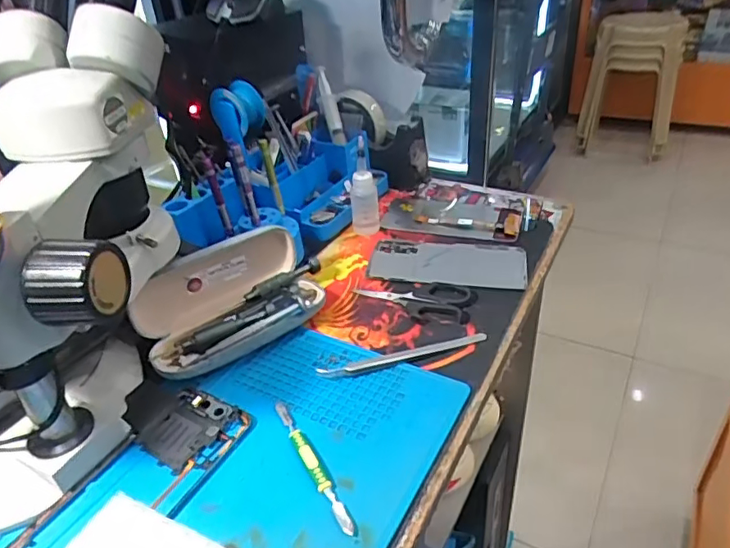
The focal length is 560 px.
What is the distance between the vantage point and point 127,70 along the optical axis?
389 millimetres

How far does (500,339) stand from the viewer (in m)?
0.49

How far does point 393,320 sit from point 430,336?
0.133 feet

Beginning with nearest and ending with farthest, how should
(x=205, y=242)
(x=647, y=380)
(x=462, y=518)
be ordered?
(x=205, y=242)
(x=462, y=518)
(x=647, y=380)

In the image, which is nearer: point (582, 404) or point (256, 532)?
point (256, 532)

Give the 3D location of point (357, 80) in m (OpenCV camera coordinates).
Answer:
(-0.010, -0.252, 0.732)

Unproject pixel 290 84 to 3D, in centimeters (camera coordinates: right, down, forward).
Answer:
(-9.4, -23.8, 70.7)

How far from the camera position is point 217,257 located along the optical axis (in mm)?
504

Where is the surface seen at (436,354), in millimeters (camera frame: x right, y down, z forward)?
(60, 68, 472)

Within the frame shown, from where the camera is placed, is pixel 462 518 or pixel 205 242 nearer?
pixel 205 242

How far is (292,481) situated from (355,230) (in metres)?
0.32

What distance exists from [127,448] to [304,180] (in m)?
0.36

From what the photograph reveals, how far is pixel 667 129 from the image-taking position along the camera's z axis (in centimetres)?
253.3

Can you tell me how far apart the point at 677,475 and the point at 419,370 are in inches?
36.89

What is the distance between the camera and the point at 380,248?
23.91 inches

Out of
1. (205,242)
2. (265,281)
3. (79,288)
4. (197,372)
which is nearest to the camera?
(79,288)

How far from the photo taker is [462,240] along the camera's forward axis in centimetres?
61.8

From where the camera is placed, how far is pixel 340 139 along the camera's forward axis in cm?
67.7

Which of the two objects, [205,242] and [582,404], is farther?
[582,404]

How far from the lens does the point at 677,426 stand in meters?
1.39

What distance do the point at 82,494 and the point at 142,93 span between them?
0.940ft

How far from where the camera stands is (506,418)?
85.2 centimetres

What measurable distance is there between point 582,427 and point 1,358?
123.1 centimetres
